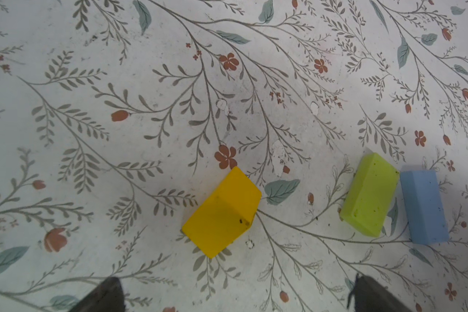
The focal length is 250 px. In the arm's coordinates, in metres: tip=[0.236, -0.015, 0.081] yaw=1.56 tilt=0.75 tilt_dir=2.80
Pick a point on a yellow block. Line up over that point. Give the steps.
Yellow block: pixel (220, 212)
Going straight down, the gripper lands at: (206, 258)
Offset right in the image ≈ 0.005 m
Offset up in the image ≈ 0.029 m
Image right, in the arm's axes = (cos(yaw), sin(yaw)) = (cos(1.56), sin(1.56)) = (0.011, 1.000)
Image up, in the arm's axes = (-sin(yaw), cos(yaw)) = (-1.000, 0.011)
Move = offset right * image right + offset up * image up = 0.005 * (0.011, 1.000) + 0.029 * (-1.000, 0.011) = (-0.029, 0.005) m
Target = tip + move = (0.236, -0.015) + (-0.029, 0.005) = (0.207, -0.010) m
Length of the move = sqrt((-0.029)^2 + 0.005^2) = 0.029 m
Already lined up (within 0.02 m)? 0.029 >= 0.02, so no
